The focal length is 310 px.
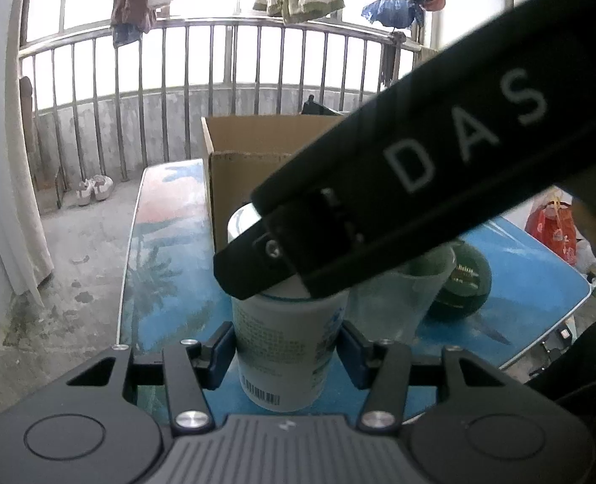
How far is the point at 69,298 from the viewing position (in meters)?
0.925

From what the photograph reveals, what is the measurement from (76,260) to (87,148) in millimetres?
974

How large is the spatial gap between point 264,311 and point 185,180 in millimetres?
443

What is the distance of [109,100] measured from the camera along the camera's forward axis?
5.149 ft

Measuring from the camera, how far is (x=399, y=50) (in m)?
1.850

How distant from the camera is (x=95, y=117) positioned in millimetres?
1583

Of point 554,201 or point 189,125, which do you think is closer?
point 554,201

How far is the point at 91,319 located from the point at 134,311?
2.827ft

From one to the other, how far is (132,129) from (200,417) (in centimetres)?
210.5

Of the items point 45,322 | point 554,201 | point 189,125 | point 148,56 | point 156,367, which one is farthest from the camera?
point 189,125

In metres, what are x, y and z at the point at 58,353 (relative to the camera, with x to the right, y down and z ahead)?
(-0.739, 0.340, 0.719)

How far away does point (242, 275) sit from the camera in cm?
9.0

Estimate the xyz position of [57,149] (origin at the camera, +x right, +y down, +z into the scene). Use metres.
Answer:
(-1.590, -0.643, 1.573)

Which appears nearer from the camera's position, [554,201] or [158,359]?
[158,359]

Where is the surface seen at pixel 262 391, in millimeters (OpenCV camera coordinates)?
(-15, 64, 124)

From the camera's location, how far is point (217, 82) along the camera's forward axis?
1.749 metres

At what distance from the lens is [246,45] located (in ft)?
5.441

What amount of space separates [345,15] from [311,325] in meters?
2.287

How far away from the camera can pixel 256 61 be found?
5.704ft

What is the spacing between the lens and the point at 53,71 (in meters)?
1.298

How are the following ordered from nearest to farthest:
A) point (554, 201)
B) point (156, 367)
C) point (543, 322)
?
point (156, 367) < point (543, 322) < point (554, 201)

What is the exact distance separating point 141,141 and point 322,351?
2.077 m
